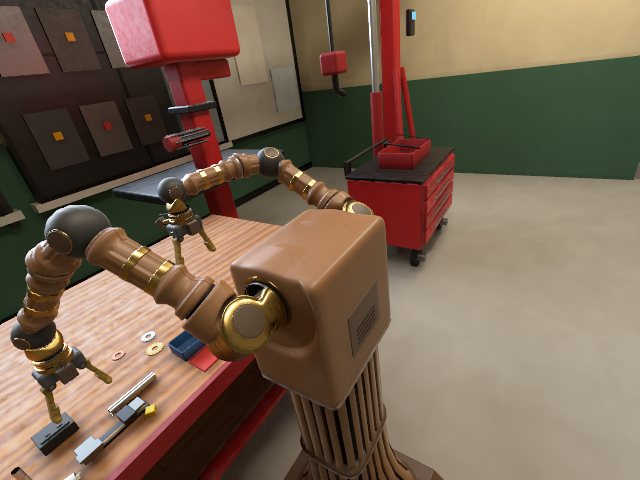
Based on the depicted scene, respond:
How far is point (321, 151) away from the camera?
5.859 metres

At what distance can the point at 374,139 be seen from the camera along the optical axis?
3.192 meters

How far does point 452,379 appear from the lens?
70.65 inches

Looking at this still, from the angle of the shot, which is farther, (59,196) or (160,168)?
(160,168)

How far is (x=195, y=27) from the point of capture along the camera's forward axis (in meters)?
2.142

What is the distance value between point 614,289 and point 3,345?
11.252ft

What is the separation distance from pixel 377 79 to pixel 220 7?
4.623 ft

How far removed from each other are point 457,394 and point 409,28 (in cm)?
364.3

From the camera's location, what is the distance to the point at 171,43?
202.6cm

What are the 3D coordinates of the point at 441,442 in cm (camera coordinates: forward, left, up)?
(151.3, -57.0, -95.0)

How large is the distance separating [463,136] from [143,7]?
3.992 metres

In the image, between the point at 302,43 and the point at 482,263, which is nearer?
the point at 482,263

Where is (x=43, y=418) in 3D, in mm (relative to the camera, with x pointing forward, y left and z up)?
(944, 808, -522)

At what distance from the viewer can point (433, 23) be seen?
4.116 metres

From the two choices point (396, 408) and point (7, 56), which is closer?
point (396, 408)

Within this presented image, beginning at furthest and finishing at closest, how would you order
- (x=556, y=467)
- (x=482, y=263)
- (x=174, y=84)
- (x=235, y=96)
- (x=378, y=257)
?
(x=235, y=96) → (x=482, y=263) → (x=174, y=84) → (x=556, y=467) → (x=378, y=257)

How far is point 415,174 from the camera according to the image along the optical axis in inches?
96.70

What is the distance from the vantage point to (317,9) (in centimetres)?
479.8

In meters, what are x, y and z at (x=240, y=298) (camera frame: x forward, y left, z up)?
(0.593, 0.146, -0.107)

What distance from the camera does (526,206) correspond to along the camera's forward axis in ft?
11.544

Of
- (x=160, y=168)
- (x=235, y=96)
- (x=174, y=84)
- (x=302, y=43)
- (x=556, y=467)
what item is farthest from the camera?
(x=302, y=43)

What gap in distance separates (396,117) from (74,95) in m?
3.196

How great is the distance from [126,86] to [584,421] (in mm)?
4248
